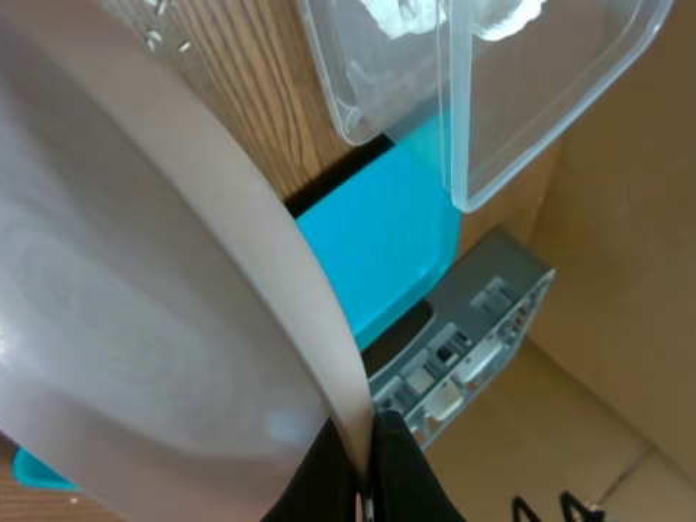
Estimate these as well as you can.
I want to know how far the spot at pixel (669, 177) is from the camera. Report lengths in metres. ~0.553 metres.
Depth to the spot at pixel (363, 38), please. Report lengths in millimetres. ~249 millimetres.
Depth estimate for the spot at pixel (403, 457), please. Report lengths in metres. ~0.070 metres.
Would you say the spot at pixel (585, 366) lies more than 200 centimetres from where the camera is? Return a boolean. False
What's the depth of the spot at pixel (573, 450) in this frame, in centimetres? ~109.9 centimetres.
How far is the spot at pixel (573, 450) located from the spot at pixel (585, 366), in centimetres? ~21.2 centimetres.
